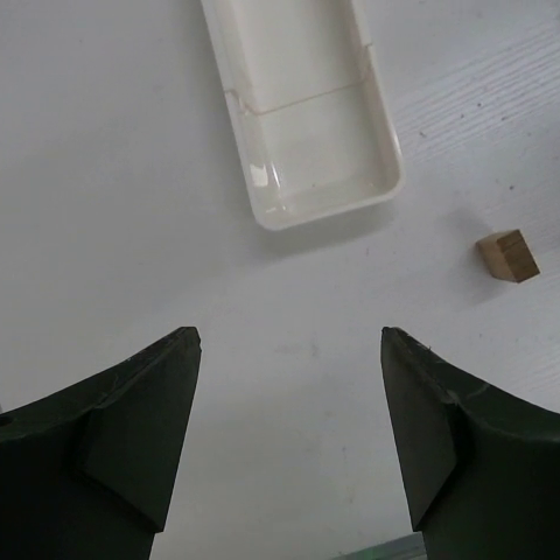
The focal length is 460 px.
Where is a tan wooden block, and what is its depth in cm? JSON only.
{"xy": [506, 256], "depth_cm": 27.0}
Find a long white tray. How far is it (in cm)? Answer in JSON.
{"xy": [296, 63], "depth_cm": 33.7}
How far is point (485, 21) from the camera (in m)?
0.317
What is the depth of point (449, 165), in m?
0.327
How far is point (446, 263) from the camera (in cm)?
33.2
